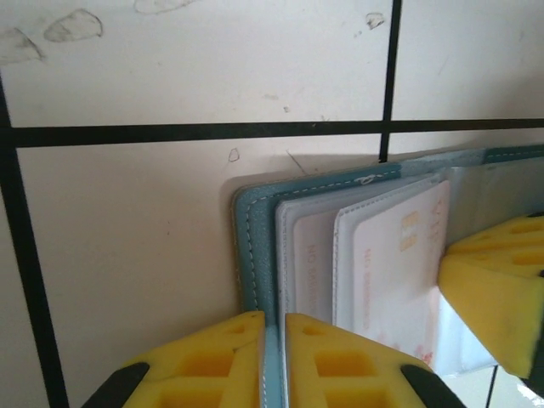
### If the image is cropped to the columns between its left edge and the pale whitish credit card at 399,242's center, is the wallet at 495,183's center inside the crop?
No.

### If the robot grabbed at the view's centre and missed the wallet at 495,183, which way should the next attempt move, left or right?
Right.

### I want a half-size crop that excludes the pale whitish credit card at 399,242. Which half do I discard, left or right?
Right.

